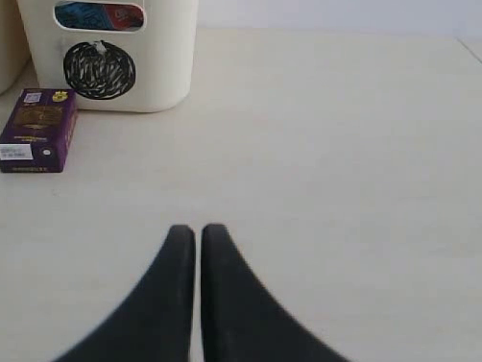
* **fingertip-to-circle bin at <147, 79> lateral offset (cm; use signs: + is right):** -5.0
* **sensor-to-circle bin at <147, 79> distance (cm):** 44.7
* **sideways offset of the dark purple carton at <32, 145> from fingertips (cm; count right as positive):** -13.5
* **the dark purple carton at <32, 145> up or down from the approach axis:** down
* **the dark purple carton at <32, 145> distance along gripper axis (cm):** 25.4
